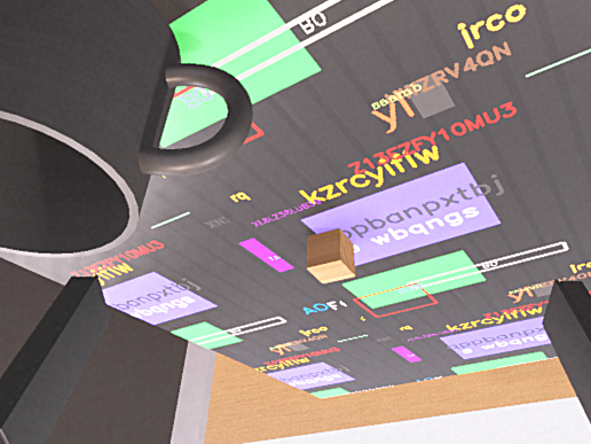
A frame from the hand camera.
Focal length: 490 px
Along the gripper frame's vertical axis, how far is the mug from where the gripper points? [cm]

3.4 centimetres up

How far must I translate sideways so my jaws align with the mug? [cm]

7.8 centimetres left

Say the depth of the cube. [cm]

31.9 centimetres

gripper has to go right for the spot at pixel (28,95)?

no

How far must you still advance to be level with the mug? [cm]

5.4 centimetres

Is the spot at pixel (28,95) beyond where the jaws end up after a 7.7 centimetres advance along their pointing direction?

no

